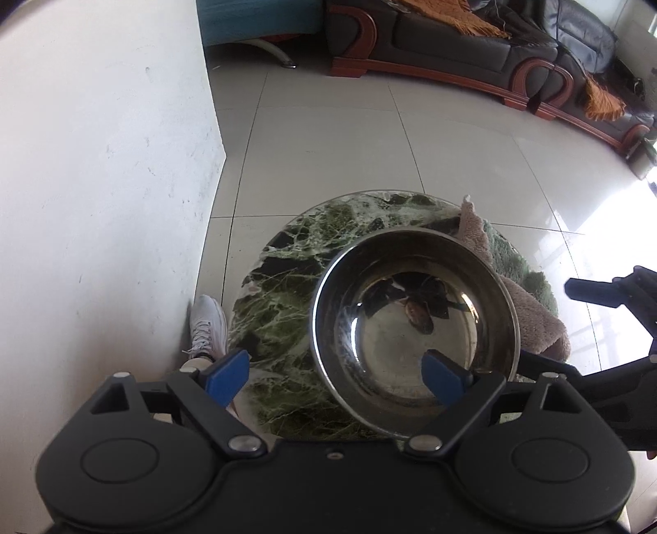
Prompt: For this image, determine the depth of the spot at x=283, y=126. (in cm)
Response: 107.6 centimeters

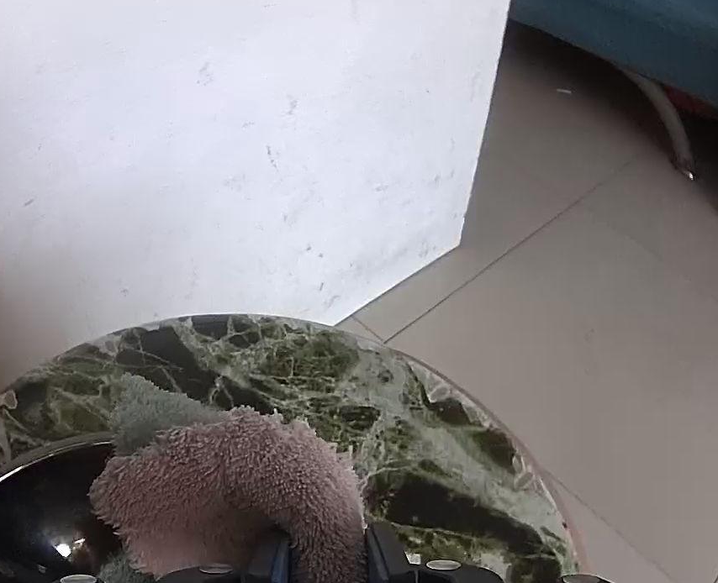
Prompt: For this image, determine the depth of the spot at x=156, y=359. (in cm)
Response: 26.9 centimeters

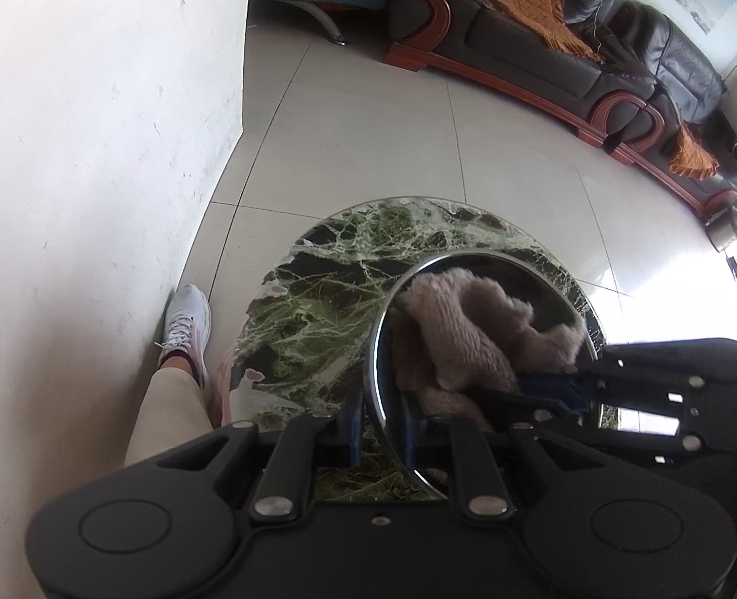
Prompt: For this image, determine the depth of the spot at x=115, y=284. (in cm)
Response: 42.1 centimeters

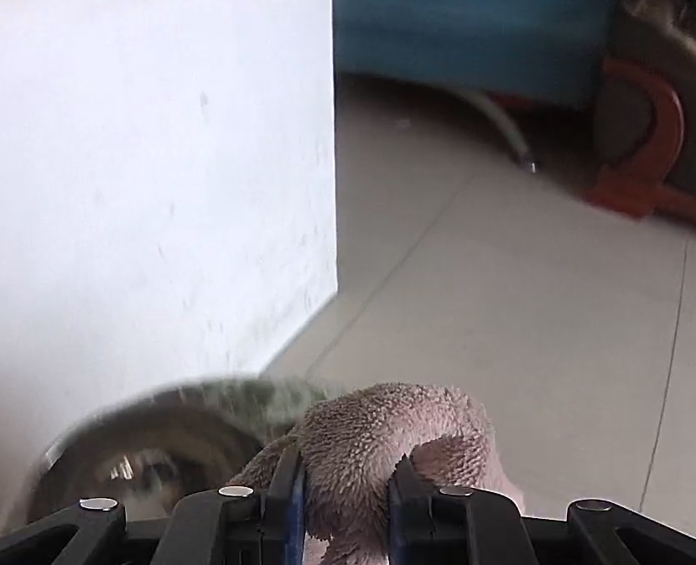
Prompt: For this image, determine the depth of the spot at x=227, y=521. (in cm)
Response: 9.1 centimeters

